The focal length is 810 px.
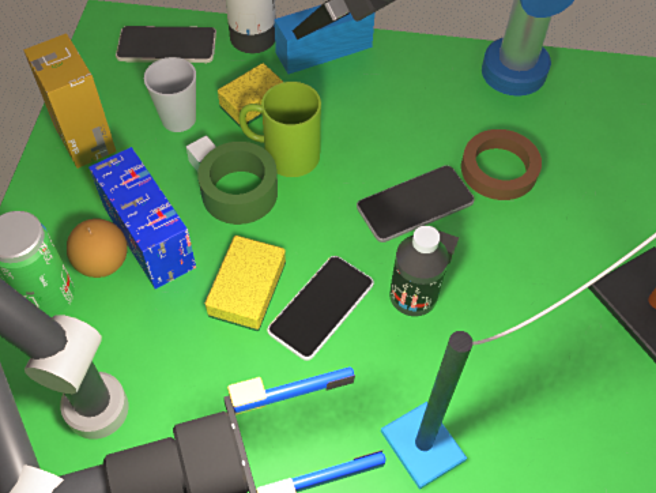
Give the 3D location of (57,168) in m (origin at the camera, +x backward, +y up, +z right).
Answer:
(-1.167, 0.114, -0.394)

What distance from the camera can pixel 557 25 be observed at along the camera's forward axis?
7.239 ft

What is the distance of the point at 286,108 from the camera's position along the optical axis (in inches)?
45.43

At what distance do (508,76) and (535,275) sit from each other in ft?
1.068

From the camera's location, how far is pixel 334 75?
1.273 m

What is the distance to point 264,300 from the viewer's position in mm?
1017

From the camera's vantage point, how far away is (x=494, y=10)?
7.331ft

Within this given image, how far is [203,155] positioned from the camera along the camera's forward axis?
1140mm

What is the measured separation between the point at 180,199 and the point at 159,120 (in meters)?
0.153

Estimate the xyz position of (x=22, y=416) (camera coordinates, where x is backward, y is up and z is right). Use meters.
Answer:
(-0.965, -0.206, -0.371)

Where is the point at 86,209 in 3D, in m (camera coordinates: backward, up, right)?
(-1.129, 0.053, -0.340)

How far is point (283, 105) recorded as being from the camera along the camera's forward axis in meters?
1.148

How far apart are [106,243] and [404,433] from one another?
1.443ft

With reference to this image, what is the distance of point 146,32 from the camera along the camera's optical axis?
1.307 meters

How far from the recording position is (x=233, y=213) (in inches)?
43.17
